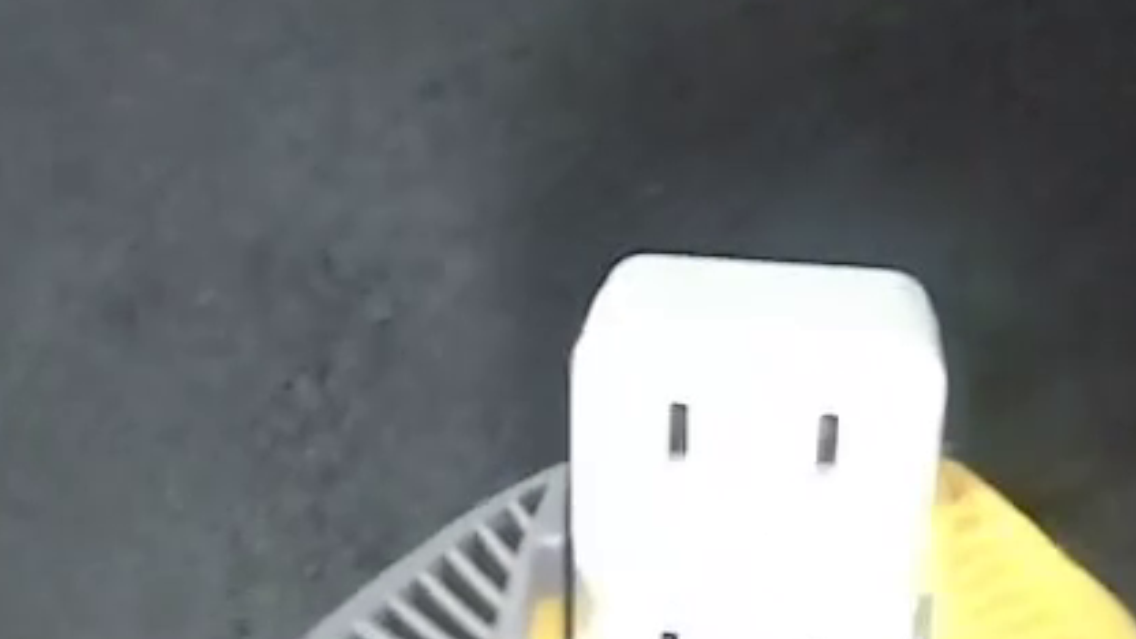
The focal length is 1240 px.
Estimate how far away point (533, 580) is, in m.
0.11
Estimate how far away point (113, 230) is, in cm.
11.3
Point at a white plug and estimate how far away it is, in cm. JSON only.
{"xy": [757, 400], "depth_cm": 10.3}
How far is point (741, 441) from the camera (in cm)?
10.5
